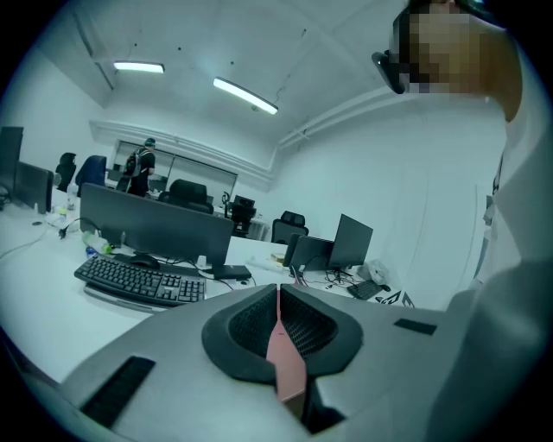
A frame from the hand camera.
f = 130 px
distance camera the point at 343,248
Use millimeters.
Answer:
859mm
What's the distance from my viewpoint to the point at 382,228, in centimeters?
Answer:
121.0cm
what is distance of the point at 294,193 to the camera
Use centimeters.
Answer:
278.3cm
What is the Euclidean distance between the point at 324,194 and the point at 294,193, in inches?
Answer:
33.5in
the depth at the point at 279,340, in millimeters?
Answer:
308mm
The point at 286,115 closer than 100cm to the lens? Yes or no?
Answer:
no
